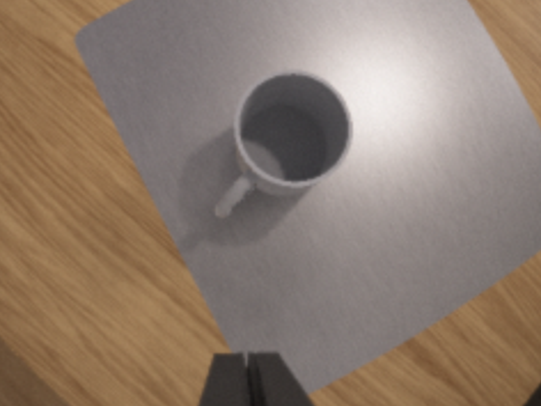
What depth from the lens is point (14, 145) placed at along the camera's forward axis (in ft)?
1.20

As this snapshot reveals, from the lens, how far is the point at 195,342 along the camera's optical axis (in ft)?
1.20

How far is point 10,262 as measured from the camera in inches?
14.12

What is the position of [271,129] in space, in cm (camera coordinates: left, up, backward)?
(-0.1, 5.8, -37.5)

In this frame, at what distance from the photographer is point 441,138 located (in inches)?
15.27

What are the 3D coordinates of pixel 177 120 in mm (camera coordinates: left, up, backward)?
(75, 68, -374)

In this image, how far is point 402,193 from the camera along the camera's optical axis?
0.38 metres

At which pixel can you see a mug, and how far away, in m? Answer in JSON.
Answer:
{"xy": [287, 136], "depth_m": 0.375}

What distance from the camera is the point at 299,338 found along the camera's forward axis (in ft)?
1.22

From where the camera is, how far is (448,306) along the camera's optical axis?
14.96 inches

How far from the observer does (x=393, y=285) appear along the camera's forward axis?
14.88 inches
